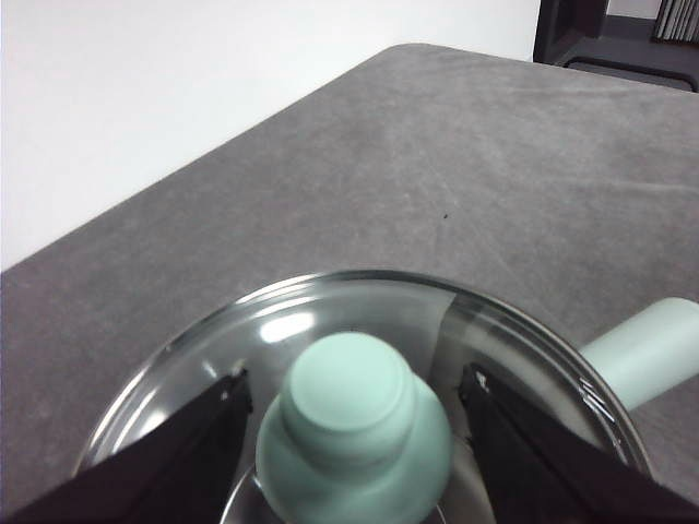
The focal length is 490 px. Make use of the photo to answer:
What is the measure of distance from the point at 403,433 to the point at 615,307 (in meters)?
0.314

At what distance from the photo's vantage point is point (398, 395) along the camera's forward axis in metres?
0.107

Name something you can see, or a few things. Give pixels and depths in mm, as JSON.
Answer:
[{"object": "mint-green knob", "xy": [354, 431], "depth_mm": 100}]

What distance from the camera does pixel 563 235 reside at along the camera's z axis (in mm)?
428

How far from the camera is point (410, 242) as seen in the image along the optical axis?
1.432 feet

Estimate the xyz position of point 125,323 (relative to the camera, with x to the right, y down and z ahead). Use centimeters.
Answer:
(-18.0, 4.7, 38.7)

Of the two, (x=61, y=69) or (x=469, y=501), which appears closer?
(x=469, y=501)

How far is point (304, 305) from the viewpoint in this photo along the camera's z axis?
0.638ft

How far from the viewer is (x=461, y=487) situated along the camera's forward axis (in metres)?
0.165

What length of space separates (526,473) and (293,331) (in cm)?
11.8

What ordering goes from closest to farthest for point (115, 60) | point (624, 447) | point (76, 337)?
1. point (624, 447)
2. point (76, 337)
3. point (115, 60)

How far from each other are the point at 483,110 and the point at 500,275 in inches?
11.66

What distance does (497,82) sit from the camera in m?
0.672

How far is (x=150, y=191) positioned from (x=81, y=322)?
0.603 feet

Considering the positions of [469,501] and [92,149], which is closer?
[469,501]

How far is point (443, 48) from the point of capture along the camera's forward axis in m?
0.788

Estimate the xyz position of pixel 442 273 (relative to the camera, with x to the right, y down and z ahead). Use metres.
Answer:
(0.070, 0.009, 0.405)

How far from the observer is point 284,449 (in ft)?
0.367
